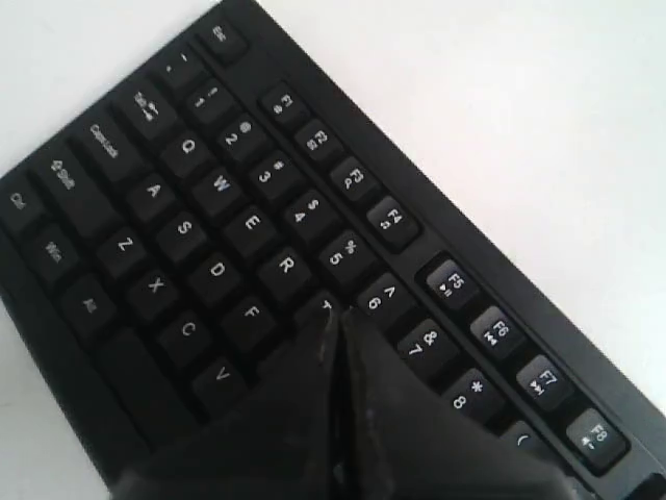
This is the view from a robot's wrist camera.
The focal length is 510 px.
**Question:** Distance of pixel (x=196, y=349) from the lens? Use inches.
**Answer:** 6.5 in

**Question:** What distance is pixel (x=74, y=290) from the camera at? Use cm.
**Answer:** 17.6 cm

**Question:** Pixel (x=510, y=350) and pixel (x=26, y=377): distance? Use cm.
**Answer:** 16.9 cm

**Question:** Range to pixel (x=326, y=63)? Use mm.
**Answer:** 209 mm

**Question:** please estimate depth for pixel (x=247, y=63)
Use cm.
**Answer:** 19.0 cm

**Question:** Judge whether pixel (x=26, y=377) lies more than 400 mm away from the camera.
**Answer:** No

